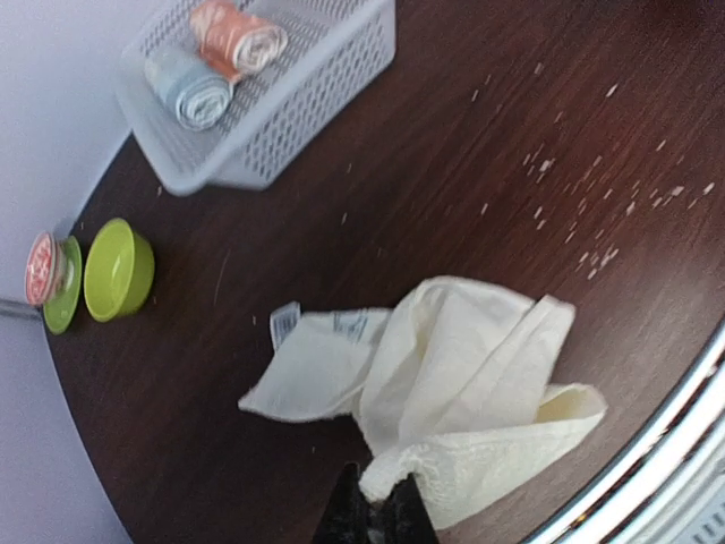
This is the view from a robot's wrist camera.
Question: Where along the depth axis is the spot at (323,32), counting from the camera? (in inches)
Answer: 14.5

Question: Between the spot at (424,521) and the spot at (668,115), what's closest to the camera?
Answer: spot at (424,521)

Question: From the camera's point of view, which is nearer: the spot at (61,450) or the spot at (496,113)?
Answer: spot at (496,113)

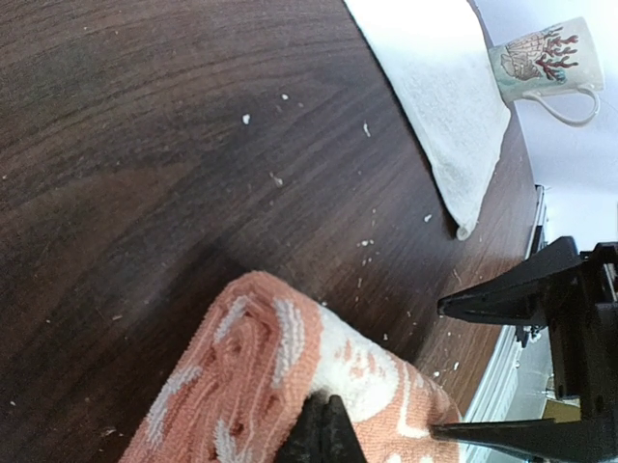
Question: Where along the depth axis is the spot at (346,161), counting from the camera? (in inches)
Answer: 5.5

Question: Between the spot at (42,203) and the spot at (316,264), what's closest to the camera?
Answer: spot at (42,203)

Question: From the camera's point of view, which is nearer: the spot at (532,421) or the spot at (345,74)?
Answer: spot at (532,421)

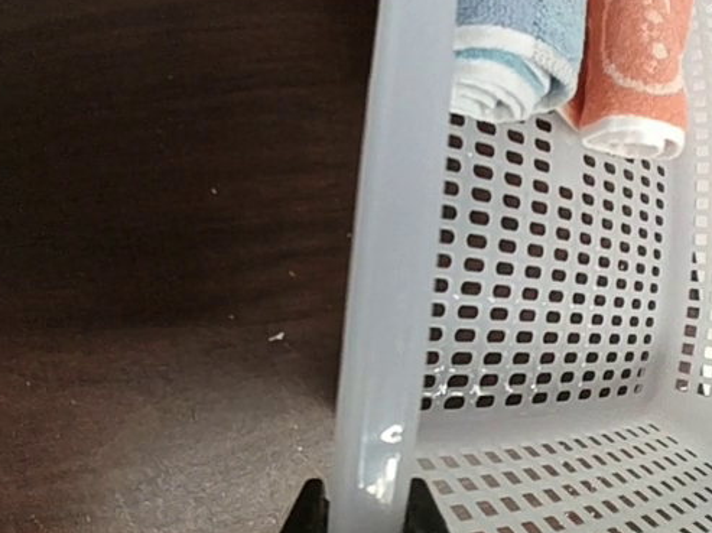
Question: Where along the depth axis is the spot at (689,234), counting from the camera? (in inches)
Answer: 9.1

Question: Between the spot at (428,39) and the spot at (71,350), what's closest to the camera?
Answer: spot at (428,39)

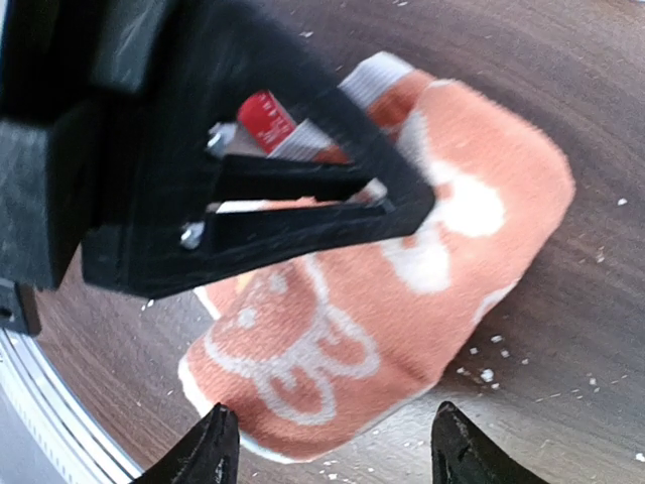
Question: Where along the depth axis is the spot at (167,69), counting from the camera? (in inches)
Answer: 1.6

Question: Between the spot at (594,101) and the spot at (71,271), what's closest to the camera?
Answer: spot at (594,101)

